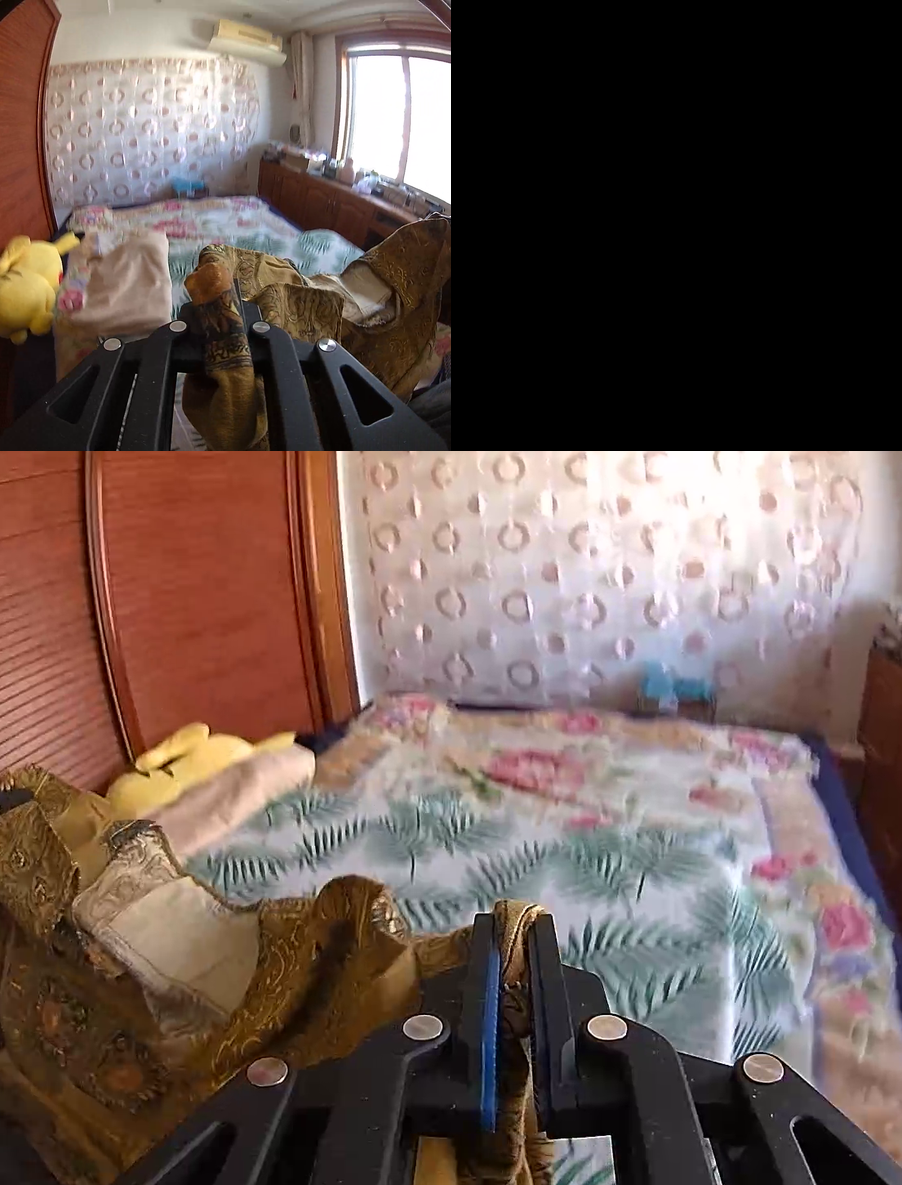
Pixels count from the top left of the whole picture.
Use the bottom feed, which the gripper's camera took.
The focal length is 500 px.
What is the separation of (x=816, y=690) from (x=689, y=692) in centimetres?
57.5

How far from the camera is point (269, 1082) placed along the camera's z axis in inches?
2.63

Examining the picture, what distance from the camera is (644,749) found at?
1.291m

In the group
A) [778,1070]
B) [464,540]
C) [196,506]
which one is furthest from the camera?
[464,540]

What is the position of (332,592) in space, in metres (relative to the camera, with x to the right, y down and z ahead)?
(-0.591, -1.053, 2.211)

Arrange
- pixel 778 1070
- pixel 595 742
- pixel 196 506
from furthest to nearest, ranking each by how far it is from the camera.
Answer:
pixel 595 742 > pixel 196 506 > pixel 778 1070

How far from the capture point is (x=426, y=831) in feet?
1.764

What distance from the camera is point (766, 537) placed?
1.453 meters

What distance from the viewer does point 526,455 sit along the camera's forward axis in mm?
1682

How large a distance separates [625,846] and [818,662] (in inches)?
71.81

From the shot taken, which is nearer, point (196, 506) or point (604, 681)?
point (196, 506)

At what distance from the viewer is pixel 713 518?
1.520 metres

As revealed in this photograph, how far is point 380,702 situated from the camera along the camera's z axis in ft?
5.456

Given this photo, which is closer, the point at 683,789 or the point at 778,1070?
the point at 778,1070

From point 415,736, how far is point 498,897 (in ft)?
3.711

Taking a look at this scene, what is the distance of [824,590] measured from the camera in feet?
4.702

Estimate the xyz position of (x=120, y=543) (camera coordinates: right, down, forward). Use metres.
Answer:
(-0.728, -0.563, 0.797)

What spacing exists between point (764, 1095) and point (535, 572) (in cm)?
218.0

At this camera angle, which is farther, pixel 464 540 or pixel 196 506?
pixel 464 540

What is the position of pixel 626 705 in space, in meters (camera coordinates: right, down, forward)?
(0.746, -0.483, 2.057)

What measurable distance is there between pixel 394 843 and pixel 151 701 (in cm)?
82.5

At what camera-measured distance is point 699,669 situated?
1.848 metres

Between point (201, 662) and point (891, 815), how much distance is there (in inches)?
85.57
